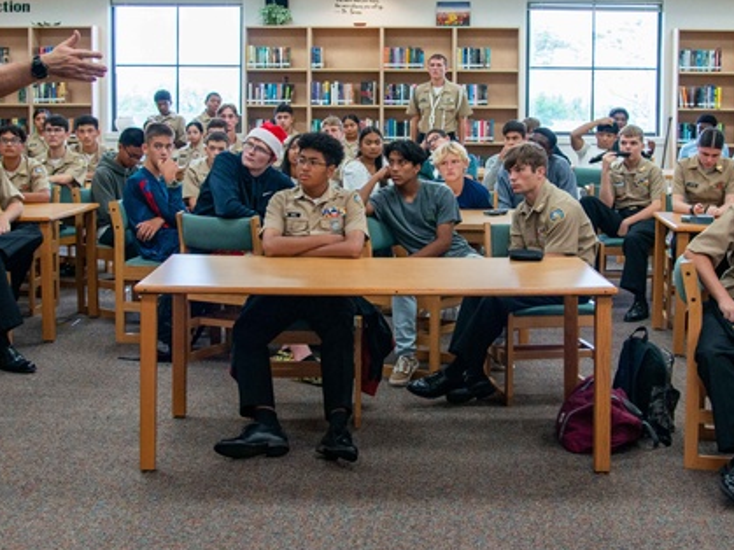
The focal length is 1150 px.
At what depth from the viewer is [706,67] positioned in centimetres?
1298

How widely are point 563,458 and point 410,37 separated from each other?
963 cm

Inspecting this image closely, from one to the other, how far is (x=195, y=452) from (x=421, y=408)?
1077 millimetres

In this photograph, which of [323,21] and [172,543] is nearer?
[172,543]

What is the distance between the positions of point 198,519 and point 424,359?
87.9 inches

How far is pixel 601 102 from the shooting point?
13.2 meters

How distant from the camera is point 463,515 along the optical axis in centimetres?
358

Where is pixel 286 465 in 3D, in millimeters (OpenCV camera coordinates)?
(-281, 667, 4097)

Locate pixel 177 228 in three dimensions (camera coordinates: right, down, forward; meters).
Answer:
(-0.97, -0.24, 5.95)

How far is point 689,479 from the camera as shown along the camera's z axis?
3.93 meters

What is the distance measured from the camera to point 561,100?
521 inches

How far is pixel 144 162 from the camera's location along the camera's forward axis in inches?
273

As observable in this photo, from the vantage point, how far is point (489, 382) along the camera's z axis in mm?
5058

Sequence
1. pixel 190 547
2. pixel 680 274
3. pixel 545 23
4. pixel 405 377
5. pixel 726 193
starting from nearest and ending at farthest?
pixel 190 547 < pixel 680 274 < pixel 405 377 < pixel 726 193 < pixel 545 23

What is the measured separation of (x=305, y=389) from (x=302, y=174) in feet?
3.22

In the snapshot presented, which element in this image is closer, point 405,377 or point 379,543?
point 379,543

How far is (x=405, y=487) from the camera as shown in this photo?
3.86 m

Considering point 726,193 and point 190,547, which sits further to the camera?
point 726,193

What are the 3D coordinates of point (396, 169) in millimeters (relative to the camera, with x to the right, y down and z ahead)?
(143, -504, 5435)

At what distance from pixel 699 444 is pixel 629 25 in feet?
32.2

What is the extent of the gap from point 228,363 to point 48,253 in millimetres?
1375

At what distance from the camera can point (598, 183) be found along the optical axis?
864 centimetres

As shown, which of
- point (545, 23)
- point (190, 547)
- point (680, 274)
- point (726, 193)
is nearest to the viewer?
point (190, 547)
